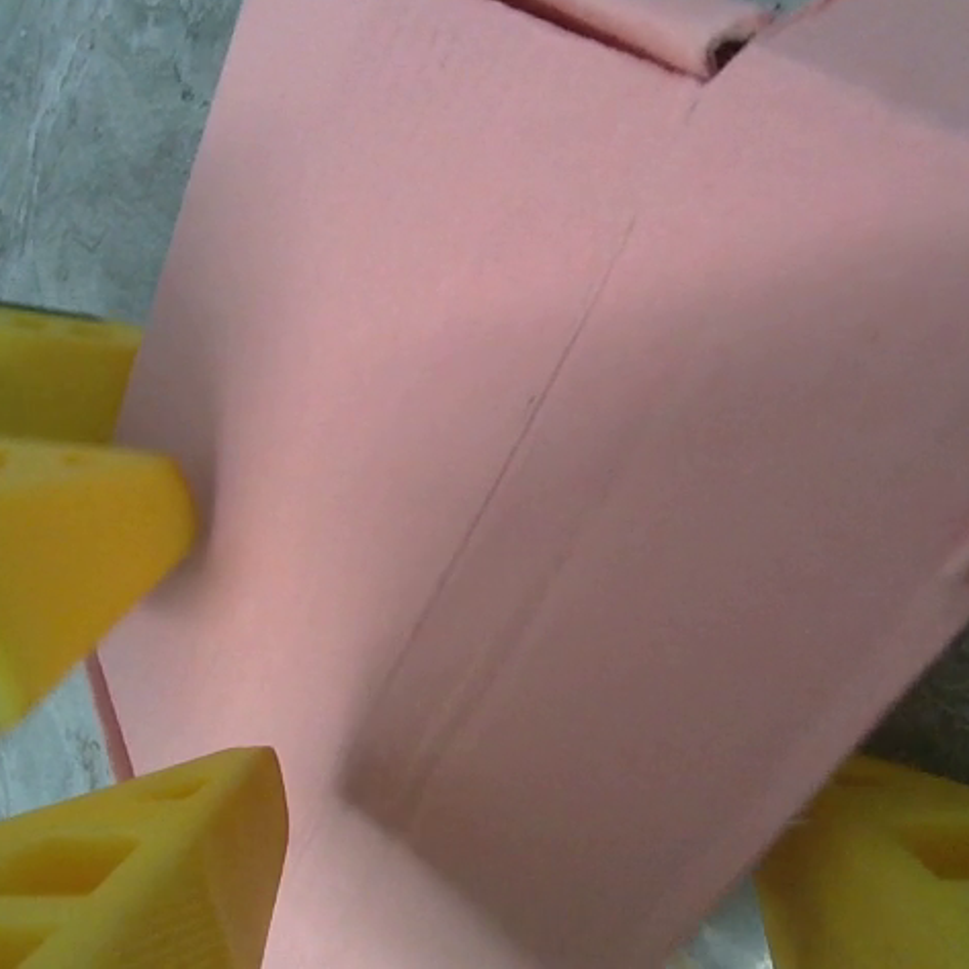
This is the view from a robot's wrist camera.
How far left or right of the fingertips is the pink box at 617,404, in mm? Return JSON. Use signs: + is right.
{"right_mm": 10}

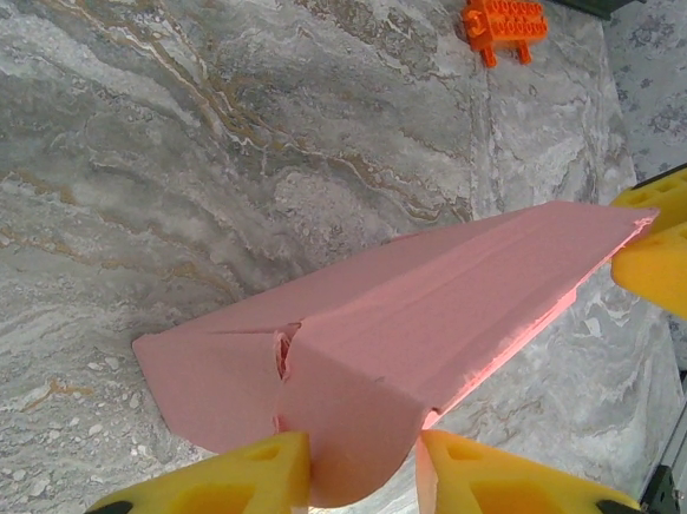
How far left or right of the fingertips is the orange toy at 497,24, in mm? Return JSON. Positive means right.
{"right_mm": 101}

